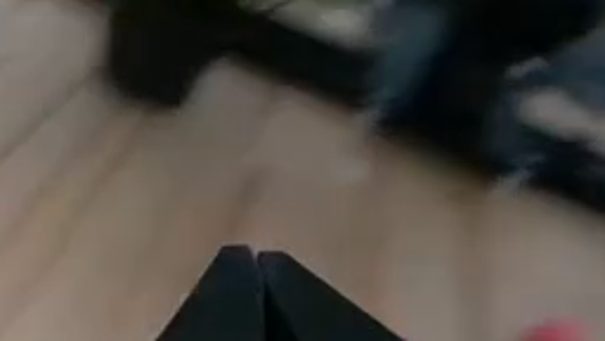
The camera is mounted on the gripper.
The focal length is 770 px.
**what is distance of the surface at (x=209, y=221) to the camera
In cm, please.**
Close to 41.6 cm.

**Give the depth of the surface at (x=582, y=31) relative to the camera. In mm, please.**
I'd say 506 mm.

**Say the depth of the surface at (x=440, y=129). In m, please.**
Approximately 0.563 m.

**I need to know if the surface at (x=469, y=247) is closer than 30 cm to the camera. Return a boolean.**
false

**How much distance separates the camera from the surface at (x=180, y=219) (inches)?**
16.1 in.

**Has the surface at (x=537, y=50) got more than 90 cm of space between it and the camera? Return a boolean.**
false

